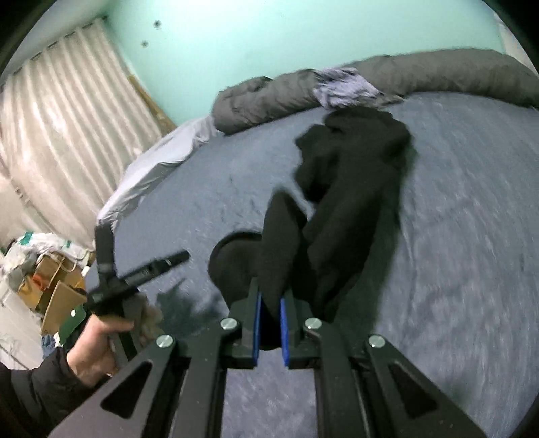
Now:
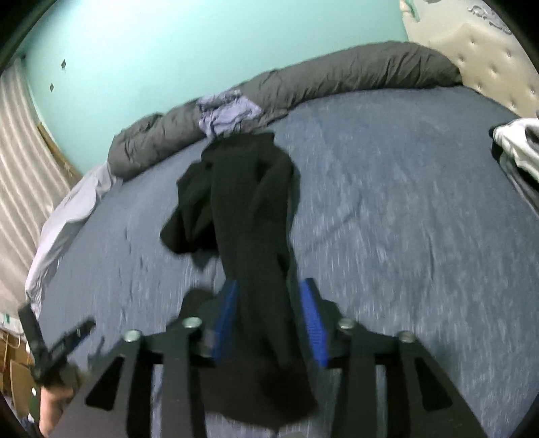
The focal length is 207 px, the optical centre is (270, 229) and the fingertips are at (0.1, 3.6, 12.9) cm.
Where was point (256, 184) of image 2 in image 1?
[386, 153]
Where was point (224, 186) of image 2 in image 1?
[356, 148]
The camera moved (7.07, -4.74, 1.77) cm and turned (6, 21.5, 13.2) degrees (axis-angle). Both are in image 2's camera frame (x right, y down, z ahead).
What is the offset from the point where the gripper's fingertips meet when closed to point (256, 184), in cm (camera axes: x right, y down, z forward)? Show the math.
In image 1: (386, 153)
Lens distortion: too large to triangulate
Depth: about 29.7 cm
Right of the camera: about -2.1 cm
Down from the camera: about -6.6 cm
Offset = (right, down, depth) - fingertips = (-2.1, -6.6, 29.7) - (0.1, 3.6, 12.9) = (-2.2, -10.2, 16.8) cm
Between the fingers? no
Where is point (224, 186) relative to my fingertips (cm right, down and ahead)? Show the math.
In image 1: (356, 148)
Lens distortion: too large to triangulate
Depth: about 28.2 cm
Right of the camera: about -6.5 cm
Down from the camera: about -6.1 cm
Offset = (right, down, depth) - fingertips = (-6.5, -6.1, 28.2) - (0.1, 3.6, 12.9) = (-6.6, -9.7, 15.3) cm
Between the fingers? no
